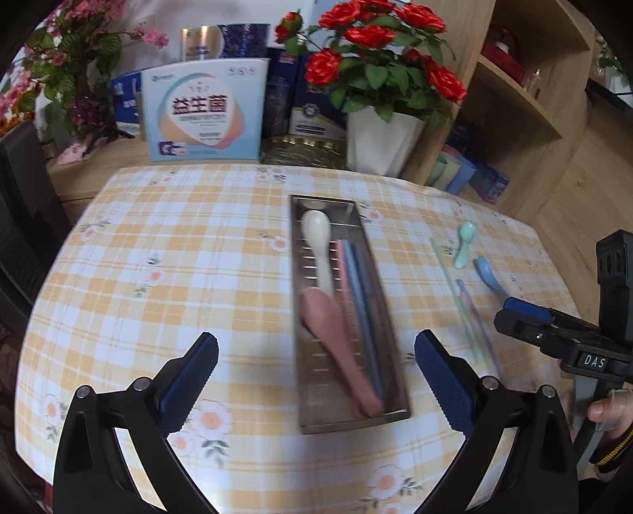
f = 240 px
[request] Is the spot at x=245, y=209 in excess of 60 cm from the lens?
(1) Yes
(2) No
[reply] (2) No
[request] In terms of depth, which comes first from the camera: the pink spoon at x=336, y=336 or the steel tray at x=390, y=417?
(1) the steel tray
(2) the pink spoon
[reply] (1) the steel tray
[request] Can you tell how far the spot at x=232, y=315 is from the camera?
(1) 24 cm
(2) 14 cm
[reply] (1) 24 cm
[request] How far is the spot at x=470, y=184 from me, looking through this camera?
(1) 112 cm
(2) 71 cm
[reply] (2) 71 cm
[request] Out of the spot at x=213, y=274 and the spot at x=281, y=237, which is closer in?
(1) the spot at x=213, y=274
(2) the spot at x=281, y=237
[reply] (1) the spot at x=213, y=274
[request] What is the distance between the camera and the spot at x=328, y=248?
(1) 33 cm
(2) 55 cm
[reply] (1) 33 cm
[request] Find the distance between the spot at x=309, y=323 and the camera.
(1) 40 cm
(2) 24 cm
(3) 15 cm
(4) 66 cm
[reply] (2) 24 cm
